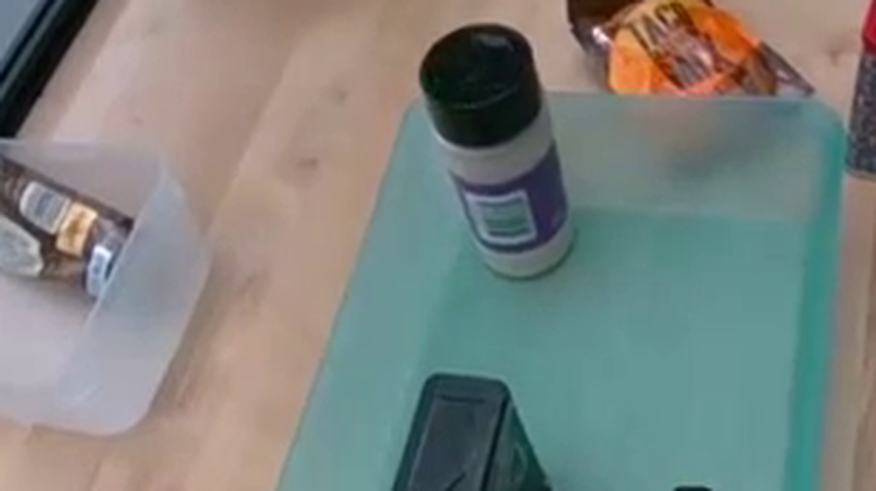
What's the grasp width for the black lid at [483, 87]? Give it in inches. Return JSON.
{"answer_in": 1.7}
How far does the orange-red packet at [666, 41] sit from the black lid at [483, 87]? Give it in inches. Return JSON.
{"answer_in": 6.4}
Which one's nearer, the orange-red packet or the black lid at [483, 87]? Return JSON.
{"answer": "black lid"}
